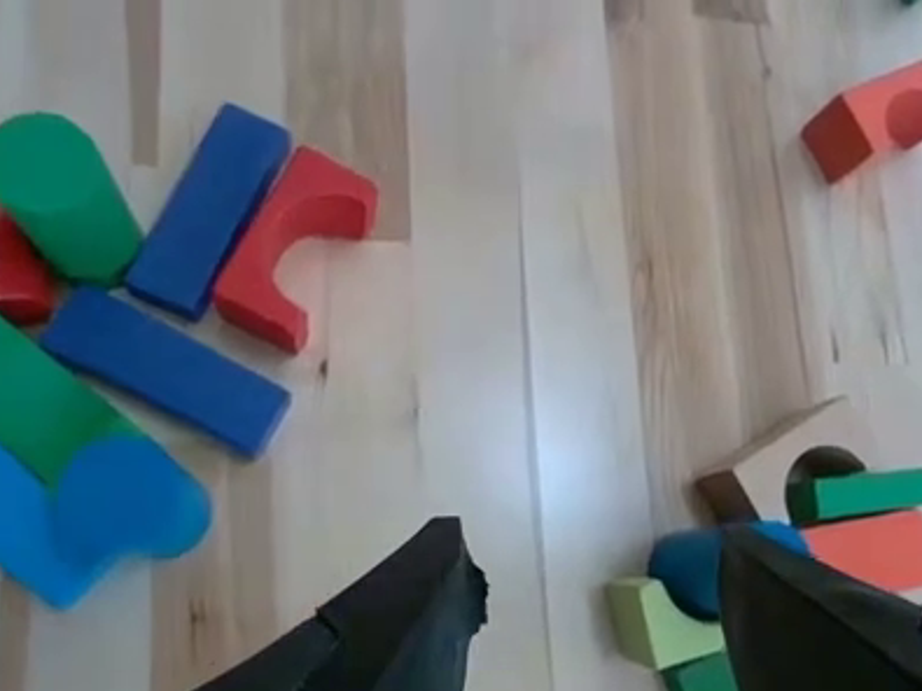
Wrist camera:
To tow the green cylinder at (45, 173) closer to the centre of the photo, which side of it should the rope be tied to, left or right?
right
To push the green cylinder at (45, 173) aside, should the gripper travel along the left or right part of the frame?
left
